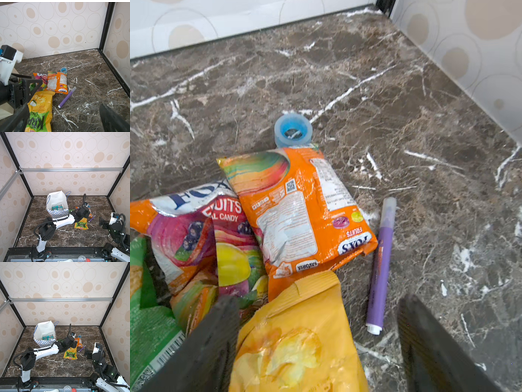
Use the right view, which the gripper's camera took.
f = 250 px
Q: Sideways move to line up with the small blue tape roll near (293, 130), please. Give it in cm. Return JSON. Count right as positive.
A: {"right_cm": -2.7}
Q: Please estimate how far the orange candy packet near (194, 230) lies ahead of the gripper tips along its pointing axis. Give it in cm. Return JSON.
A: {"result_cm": 10.7}
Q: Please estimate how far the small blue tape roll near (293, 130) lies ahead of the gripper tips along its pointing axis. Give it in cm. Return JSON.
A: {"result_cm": 25.3}
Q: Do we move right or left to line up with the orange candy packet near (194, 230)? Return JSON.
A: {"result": "left"}
